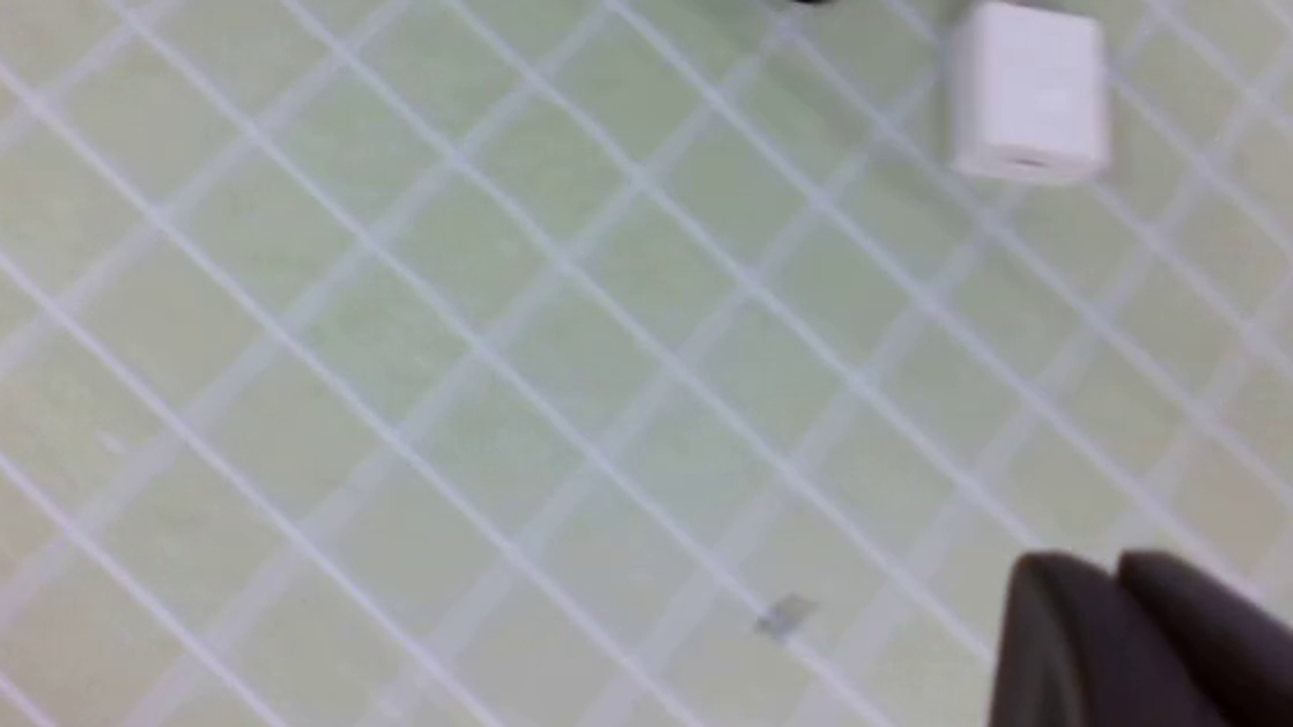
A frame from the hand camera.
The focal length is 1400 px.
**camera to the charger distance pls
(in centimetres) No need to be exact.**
48cm

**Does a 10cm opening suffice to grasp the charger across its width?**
yep

